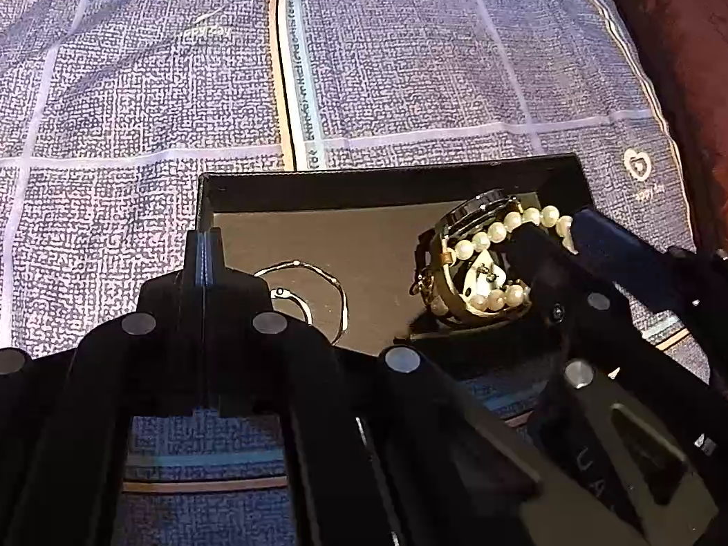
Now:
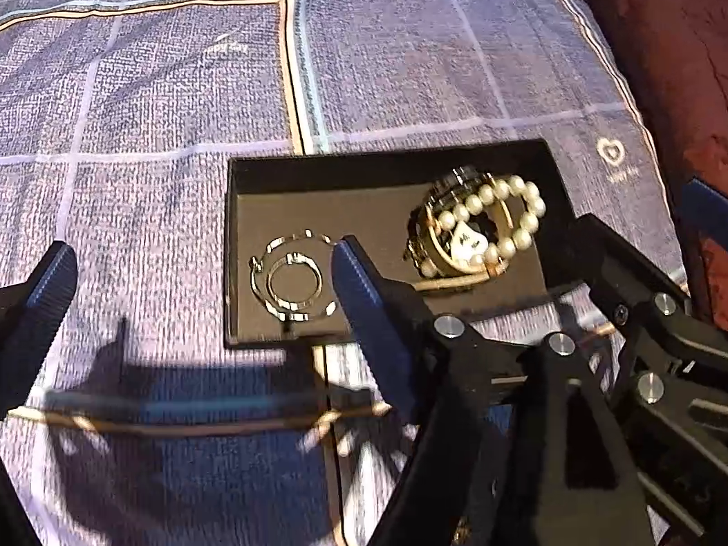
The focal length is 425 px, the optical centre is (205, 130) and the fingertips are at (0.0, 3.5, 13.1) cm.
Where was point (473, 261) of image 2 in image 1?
[492, 301]
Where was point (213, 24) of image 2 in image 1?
[192, 3]
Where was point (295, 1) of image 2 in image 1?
out of view
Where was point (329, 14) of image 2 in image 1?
out of view
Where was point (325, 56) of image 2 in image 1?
[322, 43]
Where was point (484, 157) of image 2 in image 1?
[508, 174]
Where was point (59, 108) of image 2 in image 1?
[13, 102]
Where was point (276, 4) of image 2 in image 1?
out of view
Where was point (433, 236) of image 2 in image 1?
[446, 272]
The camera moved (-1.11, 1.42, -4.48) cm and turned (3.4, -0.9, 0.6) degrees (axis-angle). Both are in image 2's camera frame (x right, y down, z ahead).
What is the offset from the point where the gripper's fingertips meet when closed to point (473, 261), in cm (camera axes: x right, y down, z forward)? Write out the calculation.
Match in image 1: (492, 301)
Lens distortion: too large to triangulate
Depth by eye: about 17.8 cm
Right of the camera: about 13.7 cm
Down from the camera: about 6.7 cm
From the fingertips = (right, down, depth) - fingertips = (13.7, 6.7, 17.8) - (0.0, 3.5, 13.1) = (13.7, 3.2, 4.7) cm
Between the fingers? no
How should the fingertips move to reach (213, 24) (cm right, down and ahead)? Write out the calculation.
Match in image 1: (192, 3)
Lens distortion: small
Corrected for the turn = (192, 3) rotated by (-3.4, 0.9, -0.6) degrees = (198, 30)
Disparity in x = 198 - 213 = -15 px
Pixels from centre = 198 - 205 = -7 px
Depth = (focal length * move right - pixels from centre * move ahead) / disparity = (425 * (-1.11) - (-7) * (-4.48)) / (-15) = (-471.75 - 31.36) / (-15) = -503.11 / (-15) = 33.5 cm
Right of the camera: about 0.6 cm
Down from the camera: about -8.6 cm
From the fingertips = (right, down, depth) - fingertips = (0.6, -8.6, 33.5) - (0.0, 3.5, 13.1) = (0.6, -12.1, 20.4) cm
Between the fingers? no
